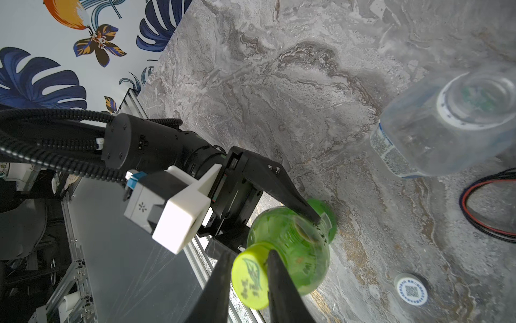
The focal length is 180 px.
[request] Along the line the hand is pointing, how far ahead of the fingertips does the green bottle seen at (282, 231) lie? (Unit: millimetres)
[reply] Still 34 mm.
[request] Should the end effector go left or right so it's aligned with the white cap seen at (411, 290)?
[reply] From what I can see, right.
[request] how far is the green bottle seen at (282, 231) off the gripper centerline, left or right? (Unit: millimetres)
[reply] Roughly 23 mm to the right for the green bottle seen at (282, 231).
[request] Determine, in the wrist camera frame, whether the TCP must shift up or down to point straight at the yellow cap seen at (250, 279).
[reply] Go down to aim at the yellow cap seen at (250, 279).
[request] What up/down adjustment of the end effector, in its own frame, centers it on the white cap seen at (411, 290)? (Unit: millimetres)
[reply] Should be 149 mm down.
